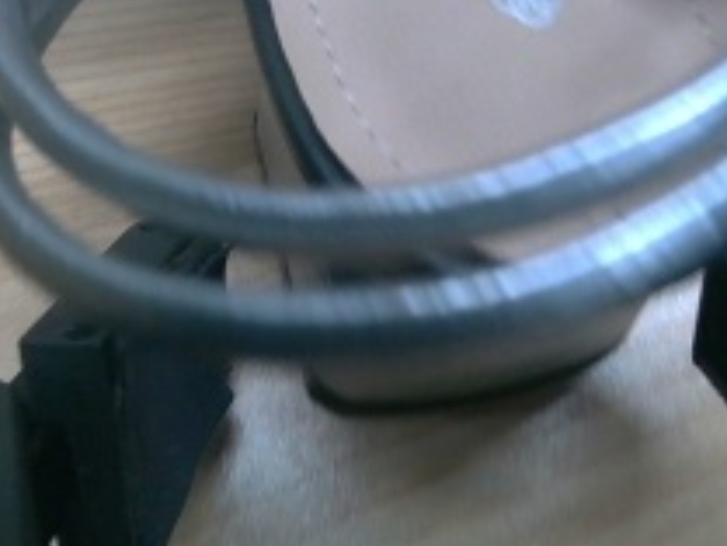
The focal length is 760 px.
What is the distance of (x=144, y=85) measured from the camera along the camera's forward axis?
0.13 m

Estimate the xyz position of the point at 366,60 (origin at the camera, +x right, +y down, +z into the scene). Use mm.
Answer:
(0, -20, 72)

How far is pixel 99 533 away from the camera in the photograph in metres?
0.07

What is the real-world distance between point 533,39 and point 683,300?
0.07 meters

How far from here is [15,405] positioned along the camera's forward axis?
0.236ft

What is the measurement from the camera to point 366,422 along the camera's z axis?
0.11 m

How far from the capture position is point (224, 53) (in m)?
0.13

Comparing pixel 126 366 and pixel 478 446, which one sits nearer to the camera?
pixel 126 366

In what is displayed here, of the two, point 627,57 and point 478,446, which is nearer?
point 627,57

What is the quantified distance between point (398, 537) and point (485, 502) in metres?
0.01

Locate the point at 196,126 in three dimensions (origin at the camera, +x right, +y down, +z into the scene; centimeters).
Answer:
(-2.7, -2.4, 12.7)

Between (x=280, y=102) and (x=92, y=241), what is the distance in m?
0.06

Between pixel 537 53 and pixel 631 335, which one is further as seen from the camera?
pixel 631 335

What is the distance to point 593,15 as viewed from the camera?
7.8 centimetres

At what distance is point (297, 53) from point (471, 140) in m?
0.02

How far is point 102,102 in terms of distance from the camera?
0.418 ft

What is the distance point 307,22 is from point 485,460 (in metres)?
0.07

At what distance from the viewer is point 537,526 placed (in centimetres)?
10.5

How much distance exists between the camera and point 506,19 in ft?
0.25

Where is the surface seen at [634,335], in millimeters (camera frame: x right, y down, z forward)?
(44, 10, 118)
